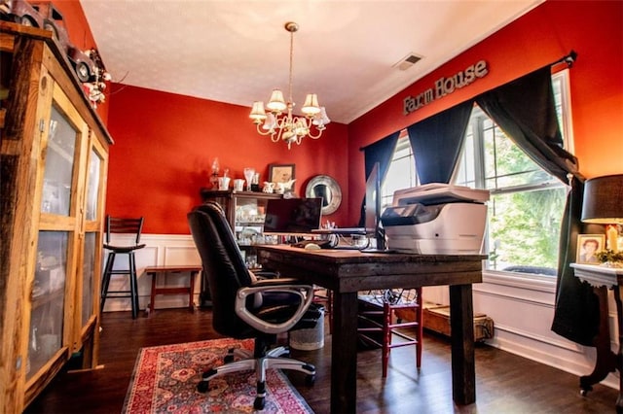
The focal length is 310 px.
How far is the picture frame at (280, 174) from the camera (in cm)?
457.8
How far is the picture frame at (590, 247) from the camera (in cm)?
198.3
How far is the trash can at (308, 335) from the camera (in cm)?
247.5
